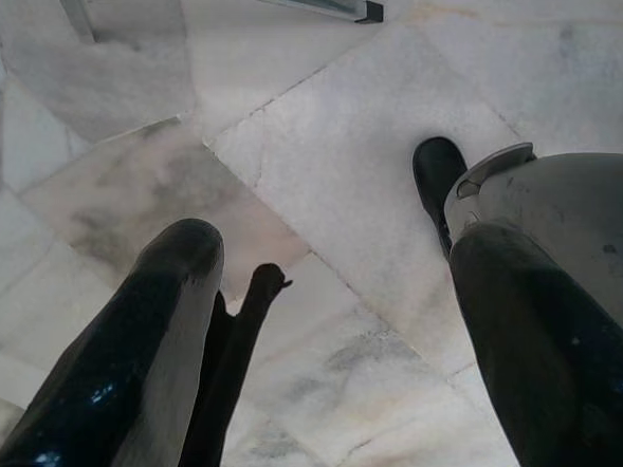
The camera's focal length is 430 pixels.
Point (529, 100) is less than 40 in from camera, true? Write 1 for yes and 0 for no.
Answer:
1
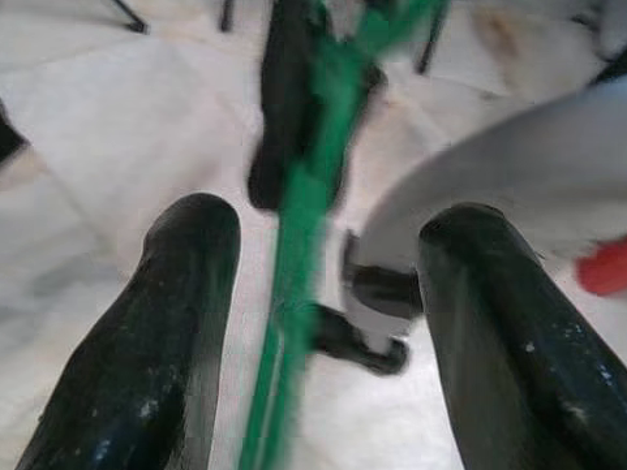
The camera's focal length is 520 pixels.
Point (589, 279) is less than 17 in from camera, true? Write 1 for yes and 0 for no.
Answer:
0
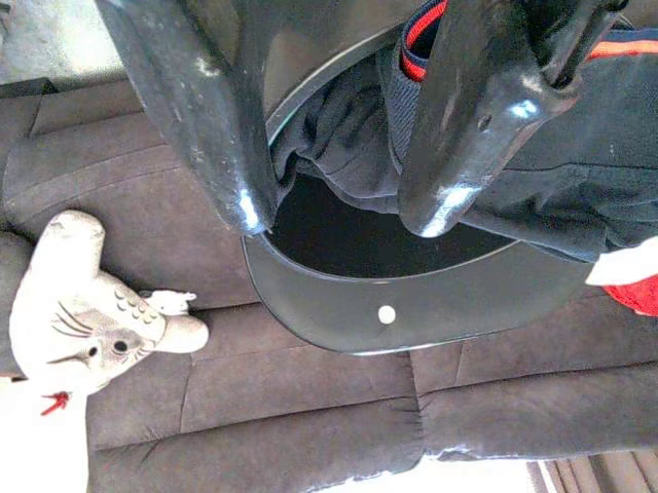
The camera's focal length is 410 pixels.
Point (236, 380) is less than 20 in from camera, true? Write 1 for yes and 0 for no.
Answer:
0
